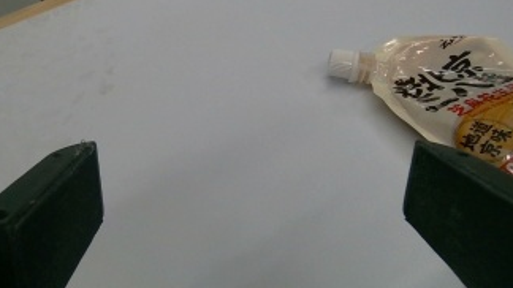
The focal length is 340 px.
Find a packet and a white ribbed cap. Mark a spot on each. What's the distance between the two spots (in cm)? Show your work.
Packet: pixel (452, 81), depth ≈ 20.1 cm
White ribbed cap: pixel (344, 59), depth ≈ 21.3 cm
Gap across the image ≈ 6.1 cm
Depth gap = 21.3 − 20.1 = 1.2 cm
Total distance = √(gap across the image² + depth gap²) = √(6.1² + 1.2²) = 6.2 cm
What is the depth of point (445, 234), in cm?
8.0
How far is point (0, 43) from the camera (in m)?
0.346
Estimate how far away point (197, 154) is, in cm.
20.7
